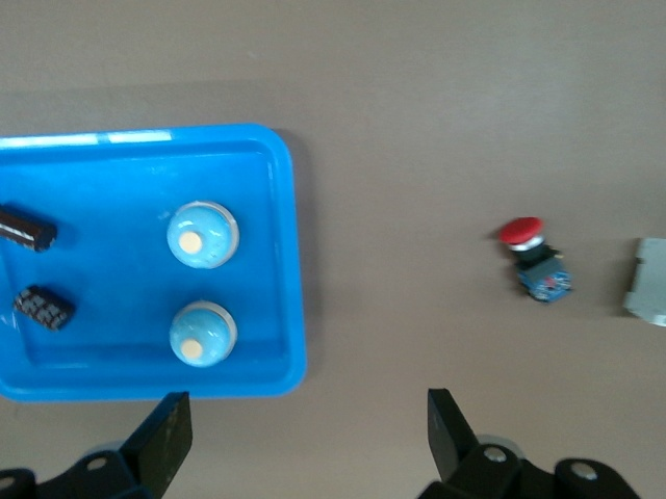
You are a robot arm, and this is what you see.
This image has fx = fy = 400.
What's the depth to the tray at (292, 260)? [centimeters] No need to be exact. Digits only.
37

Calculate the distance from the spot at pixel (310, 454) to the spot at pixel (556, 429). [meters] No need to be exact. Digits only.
0.27

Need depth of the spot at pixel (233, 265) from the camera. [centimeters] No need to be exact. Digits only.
40

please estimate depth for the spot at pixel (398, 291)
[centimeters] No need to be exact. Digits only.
40

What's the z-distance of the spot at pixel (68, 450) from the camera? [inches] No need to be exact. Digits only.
18

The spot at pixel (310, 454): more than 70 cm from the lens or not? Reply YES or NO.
NO

